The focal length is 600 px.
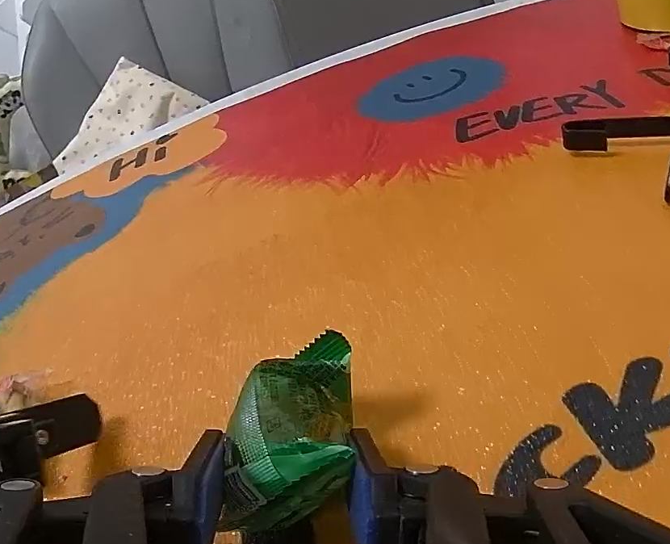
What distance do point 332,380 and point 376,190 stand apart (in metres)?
0.152

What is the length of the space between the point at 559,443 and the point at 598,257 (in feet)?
0.259

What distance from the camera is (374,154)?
1.024 feet

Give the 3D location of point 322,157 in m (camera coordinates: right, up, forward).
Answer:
(-0.006, 0.063, 0.328)

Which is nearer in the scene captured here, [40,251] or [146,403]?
[146,403]

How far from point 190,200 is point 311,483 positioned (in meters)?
0.249

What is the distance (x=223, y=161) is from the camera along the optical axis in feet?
1.226

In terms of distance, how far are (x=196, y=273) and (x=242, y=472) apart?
6.57 inches

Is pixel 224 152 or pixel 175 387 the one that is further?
pixel 224 152

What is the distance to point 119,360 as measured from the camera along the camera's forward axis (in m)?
0.245

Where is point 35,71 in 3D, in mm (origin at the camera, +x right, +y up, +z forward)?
(-496, 345, 891)

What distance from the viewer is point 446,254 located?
0.753 feet

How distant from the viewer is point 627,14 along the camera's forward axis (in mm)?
345

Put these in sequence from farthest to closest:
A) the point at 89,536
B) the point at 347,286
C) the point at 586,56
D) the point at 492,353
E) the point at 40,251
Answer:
1. the point at 40,251
2. the point at 586,56
3. the point at 347,286
4. the point at 492,353
5. the point at 89,536

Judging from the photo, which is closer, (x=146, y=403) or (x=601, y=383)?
(x=601, y=383)

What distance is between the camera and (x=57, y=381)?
9.76 inches

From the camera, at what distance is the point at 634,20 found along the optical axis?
0.339 meters

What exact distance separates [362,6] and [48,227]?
162.0cm

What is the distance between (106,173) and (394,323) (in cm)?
31.8

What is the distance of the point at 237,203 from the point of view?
12.63 inches

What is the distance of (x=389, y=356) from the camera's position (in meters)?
0.198

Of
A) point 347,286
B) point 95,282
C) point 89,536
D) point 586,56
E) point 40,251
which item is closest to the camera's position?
point 89,536

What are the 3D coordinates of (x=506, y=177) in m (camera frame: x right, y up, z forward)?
(0.076, 0.042, 0.258)
